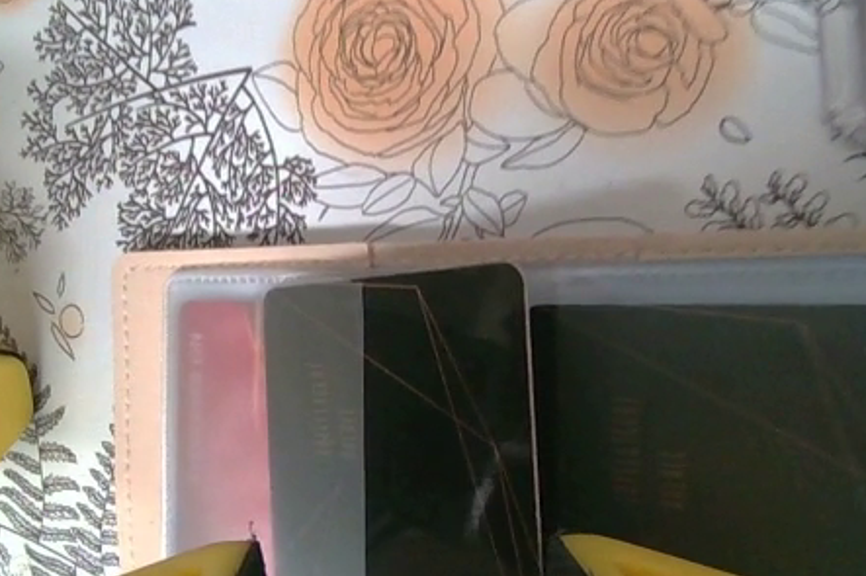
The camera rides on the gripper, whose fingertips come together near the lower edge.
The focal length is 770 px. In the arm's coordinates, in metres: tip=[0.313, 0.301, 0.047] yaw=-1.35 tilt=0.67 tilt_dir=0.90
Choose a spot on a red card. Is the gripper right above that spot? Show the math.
Red card: at (214, 401)
Spot straight below the gripper: (441, 551)
Offset right in the picture ≈ -0.054 m
Offset up in the picture ≈ 0.017 m
Picture right, in the arm's axes = (cos(yaw), sin(yaw)) = (cos(-1.35), sin(-1.35)) = (0.219, -0.976)
Picture up, in the arm's axes = (-sin(yaw), cos(yaw)) = (0.976, 0.219)
Move = offset right × picture right + offset up × picture up = -0.054 × (0.219, -0.976) + 0.017 × (0.976, 0.219) = (0.005, 0.056) m
Goal = tip + move = (0.313, 0.301) + (0.005, 0.056) = (0.318, 0.357) m
Distance to move = √(0.005² + 0.056²) = 0.056 m
Lined up (within 0.02 m)? 0.056 ≥ 0.02, so no
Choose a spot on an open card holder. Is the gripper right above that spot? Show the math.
Open card holder: at (143, 401)
Spot straight below the gripper: (441, 551)
Offset right in the picture ≈ -0.075 m
Offset up in the picture ≈ 0.016 m
Picture right, in the arm's axes = (cos(yaw), sin(yaw)) = (cos(-1.35), sin(-1.35)) = (0.219, -0.976)
Picture up, in the arm's axes = (-sin(yaw), cos(yaw)) = (0.976, 0.219)
Move = offset right × picture right + offset up × picture up = -0.075 × (0.219, -0.976) + 0.016 × (0.976, 0.219) = (-0.001, 0.077) m
Goal = tip + move = (0.313, 0.301) + (-0.001, 0.077) = (0.312, 0.378) m
Distance to move = √((-0.001)² + 0.077²) = 0.077 m
Lined up (within 0.02 m)? 0.077 ≥ 0.02, so no
